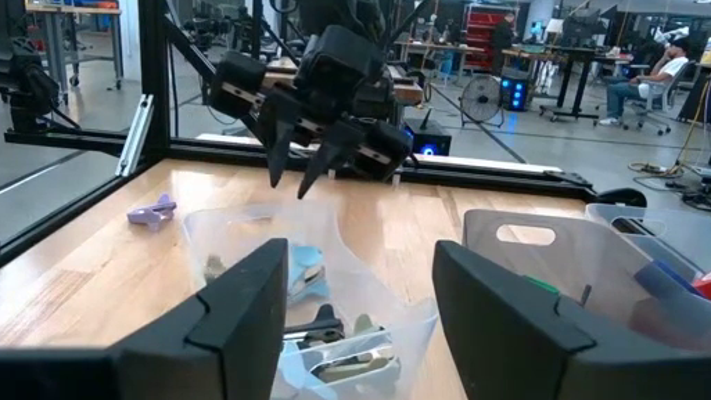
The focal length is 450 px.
more distant of point [542, 277] / point [179, 144]: Point [179, 144]
depth of point [416, 397]: 33 centimeters
point [659, 28] distance from viewpoint: 472 centimeters
point [179, 144] → point [659, 28] length: 545 centimeters
camera-to-point [348, 157] distance: 41 centimeters
range to point [402, 150]: 44 centimeters
camera depth of point [83, 259]: 44 centimeters
